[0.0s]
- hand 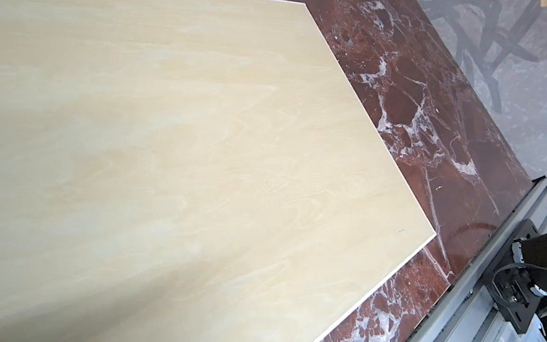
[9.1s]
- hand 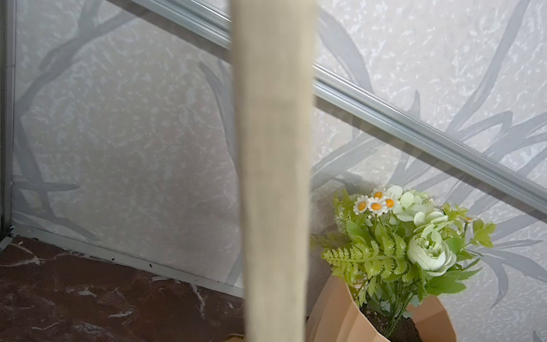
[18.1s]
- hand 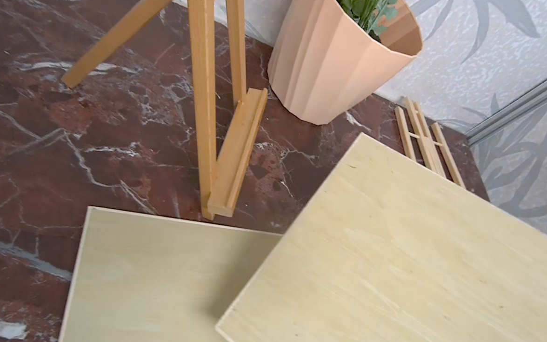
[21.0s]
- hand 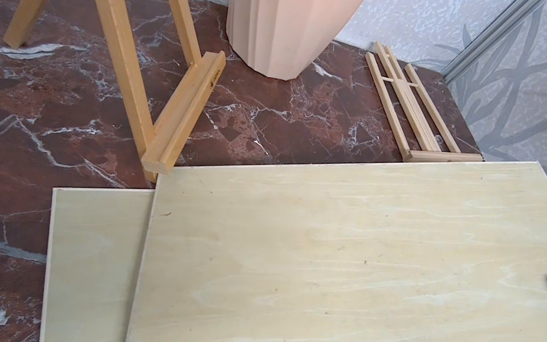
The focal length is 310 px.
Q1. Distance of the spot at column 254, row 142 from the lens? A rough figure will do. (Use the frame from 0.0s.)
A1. Approximately 257 millimeters.

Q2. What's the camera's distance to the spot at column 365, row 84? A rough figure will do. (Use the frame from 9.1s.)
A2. 439 millimeters or so.

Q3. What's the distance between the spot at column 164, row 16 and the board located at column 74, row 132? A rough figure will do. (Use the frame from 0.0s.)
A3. 131 millimeters

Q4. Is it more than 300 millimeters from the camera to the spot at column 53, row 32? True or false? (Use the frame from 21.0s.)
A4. True

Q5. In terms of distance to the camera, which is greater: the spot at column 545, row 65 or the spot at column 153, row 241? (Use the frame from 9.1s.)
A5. My answer is the spot at column 153, row 241.

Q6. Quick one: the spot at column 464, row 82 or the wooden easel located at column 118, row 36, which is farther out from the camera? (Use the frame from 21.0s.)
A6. The spot at column 464, row 82 sits farther back.

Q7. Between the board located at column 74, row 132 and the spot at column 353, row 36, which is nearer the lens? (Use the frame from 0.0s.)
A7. The board located at column 74, row 132 is closer to the camera.

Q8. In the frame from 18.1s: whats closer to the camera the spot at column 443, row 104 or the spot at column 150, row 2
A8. The spot at column 150, row 2, it seems.

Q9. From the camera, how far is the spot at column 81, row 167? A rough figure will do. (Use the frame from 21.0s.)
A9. Depth: 338 millimeters.

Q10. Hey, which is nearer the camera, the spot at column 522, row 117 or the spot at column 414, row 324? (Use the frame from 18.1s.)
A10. The closer one is the spot at column 414, row 324.

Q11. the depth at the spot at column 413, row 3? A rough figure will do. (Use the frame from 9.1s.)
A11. Approximately 396 millimeters.

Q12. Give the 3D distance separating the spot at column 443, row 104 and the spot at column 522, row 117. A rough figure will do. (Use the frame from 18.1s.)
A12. Just about 212 millimeters.

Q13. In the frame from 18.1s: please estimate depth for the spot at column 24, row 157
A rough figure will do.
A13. Depth: 316 millimeters.

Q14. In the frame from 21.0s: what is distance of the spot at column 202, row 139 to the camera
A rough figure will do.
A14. Roughly 423 millimeters from the viewpoint.

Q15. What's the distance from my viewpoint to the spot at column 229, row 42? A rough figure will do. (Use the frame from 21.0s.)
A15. The camera is 536 millimeters from the spot at column 229, row 42.

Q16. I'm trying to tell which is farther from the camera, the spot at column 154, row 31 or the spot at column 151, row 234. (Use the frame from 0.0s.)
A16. It's the spot at column 154, row 31.

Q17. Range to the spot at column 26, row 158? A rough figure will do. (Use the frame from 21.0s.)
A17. It's 320 millimeters away.

